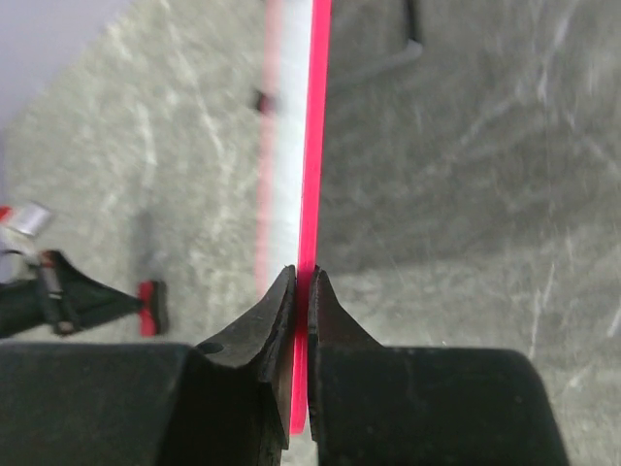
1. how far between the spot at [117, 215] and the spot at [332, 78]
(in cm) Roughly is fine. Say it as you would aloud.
thirty-eight centimetres
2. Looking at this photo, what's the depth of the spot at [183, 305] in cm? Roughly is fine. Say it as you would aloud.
forty-eight centimetres
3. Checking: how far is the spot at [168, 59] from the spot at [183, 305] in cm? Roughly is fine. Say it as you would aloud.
thirty-three centimetres
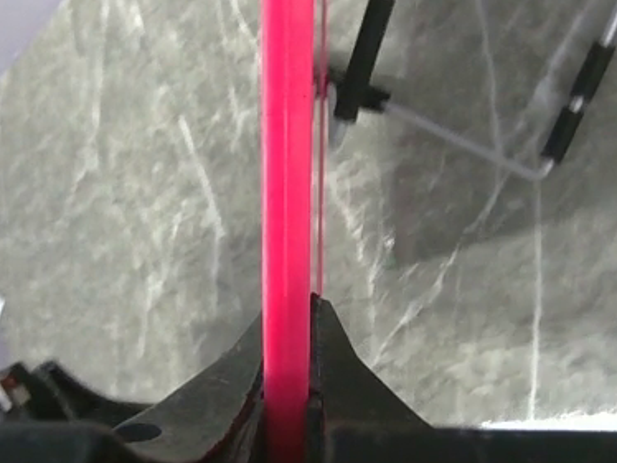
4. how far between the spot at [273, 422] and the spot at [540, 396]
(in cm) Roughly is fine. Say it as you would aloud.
twenty-eight centimetres
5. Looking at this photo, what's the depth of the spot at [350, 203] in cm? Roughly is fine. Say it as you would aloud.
forty centimetres
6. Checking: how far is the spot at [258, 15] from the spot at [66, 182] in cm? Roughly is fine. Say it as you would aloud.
thirty-one centimetres
